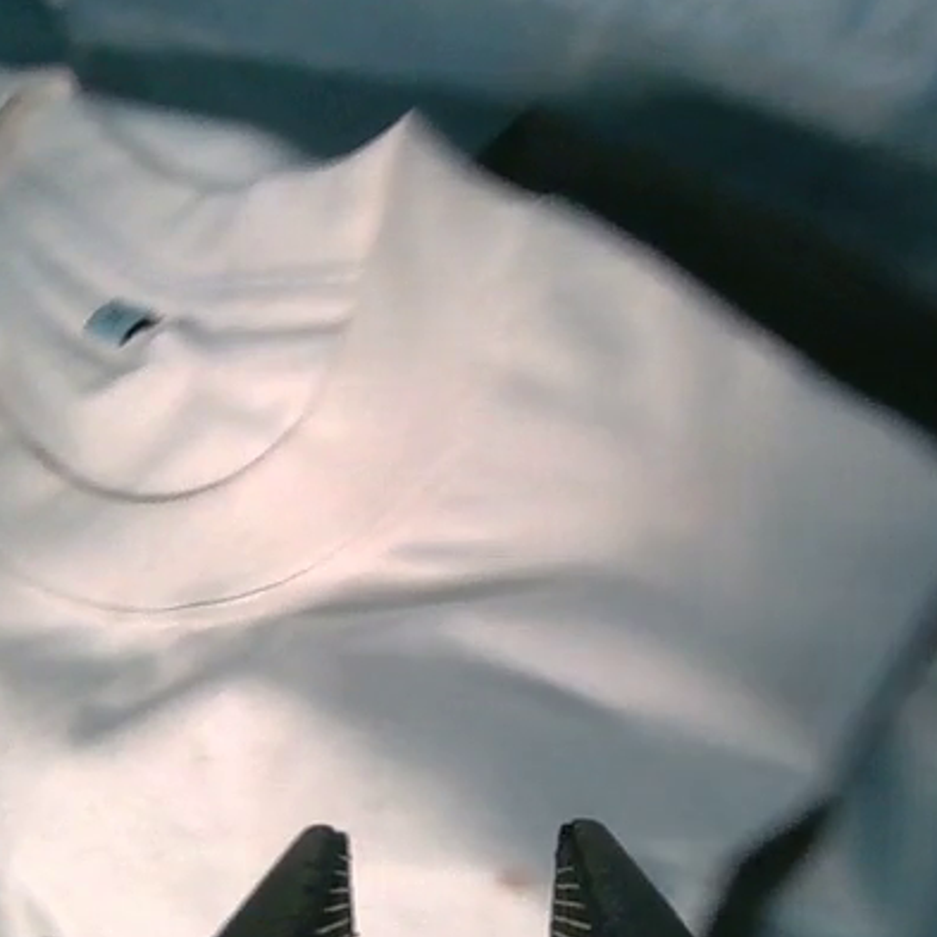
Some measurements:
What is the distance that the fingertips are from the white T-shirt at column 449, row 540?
About 10.0 cm.

